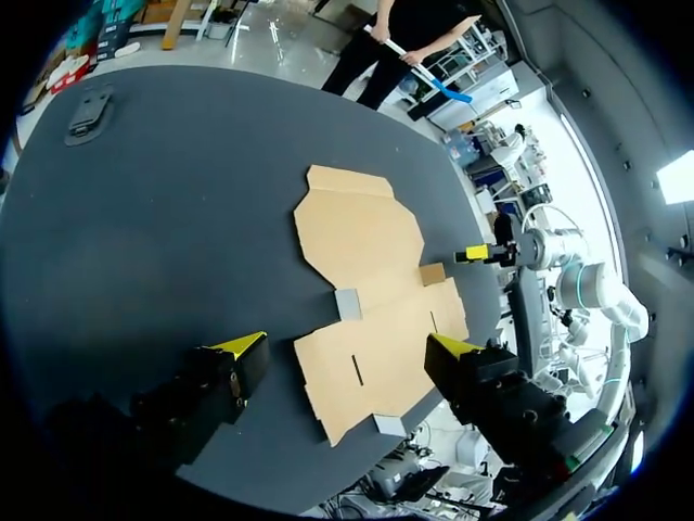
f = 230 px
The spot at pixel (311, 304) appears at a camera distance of 255 millimetres.
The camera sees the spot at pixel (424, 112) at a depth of 2877 millimetres.
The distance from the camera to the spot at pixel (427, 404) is 322 millimetres.
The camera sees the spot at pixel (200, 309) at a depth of 178 millimetres.
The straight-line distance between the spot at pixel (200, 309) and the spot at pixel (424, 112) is 3734 millimetres.
